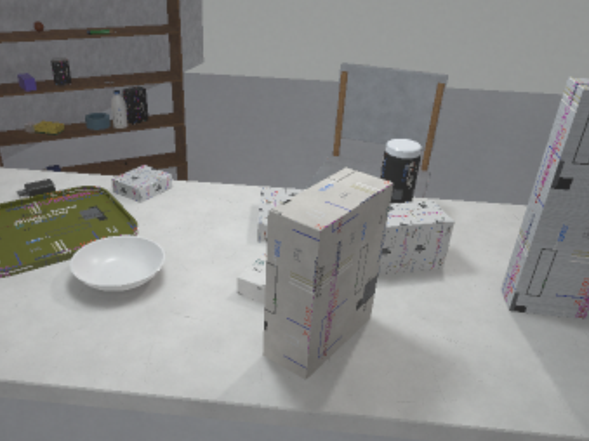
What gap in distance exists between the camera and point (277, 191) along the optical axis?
98.4 cm

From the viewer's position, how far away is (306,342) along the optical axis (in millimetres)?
604

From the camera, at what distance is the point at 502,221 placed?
100.9cm

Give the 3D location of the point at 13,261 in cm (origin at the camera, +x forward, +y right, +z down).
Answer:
(79.8, -42.4, 6.2)

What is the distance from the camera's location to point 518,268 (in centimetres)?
75.4

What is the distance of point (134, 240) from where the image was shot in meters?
0.826

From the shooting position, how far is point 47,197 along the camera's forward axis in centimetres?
97.7

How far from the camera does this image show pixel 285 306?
0.603 meters

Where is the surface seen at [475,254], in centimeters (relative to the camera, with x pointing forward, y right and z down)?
(90.2, 29.0, 5.6)

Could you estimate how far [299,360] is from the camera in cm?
62.2

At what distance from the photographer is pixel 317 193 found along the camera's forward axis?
605mm

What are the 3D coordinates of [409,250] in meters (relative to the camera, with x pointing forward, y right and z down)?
(0.824, 0.169, 0.046)
